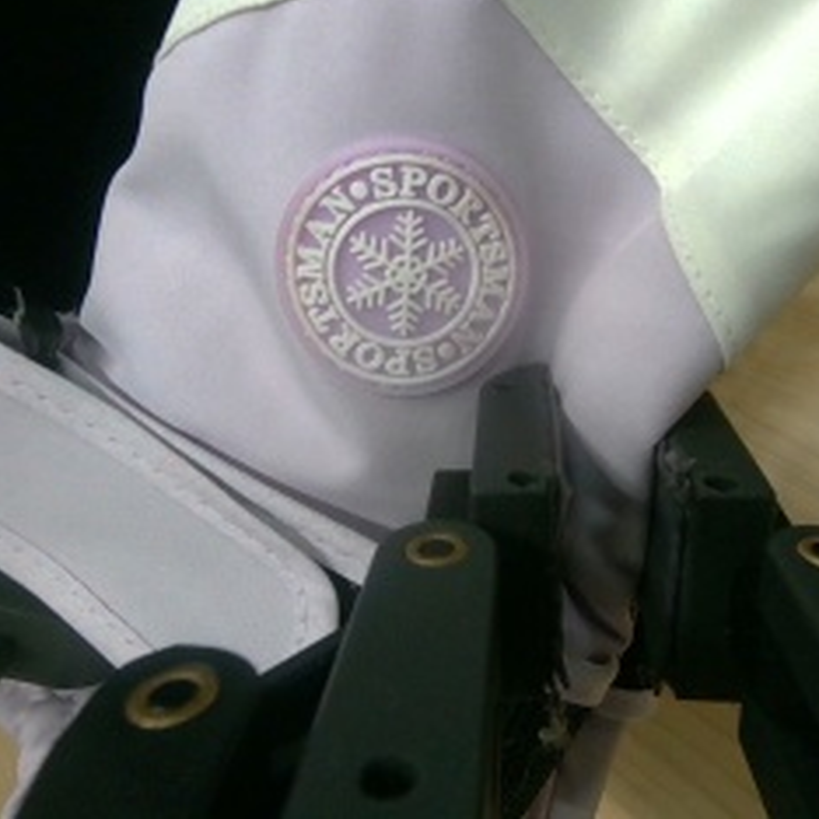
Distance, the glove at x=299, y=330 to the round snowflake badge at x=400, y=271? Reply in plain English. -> My estimate is 15 mm.
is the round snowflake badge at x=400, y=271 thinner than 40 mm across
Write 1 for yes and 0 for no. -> 1
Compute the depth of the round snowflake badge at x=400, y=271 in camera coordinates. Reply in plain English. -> Somewhere near 91 mm.
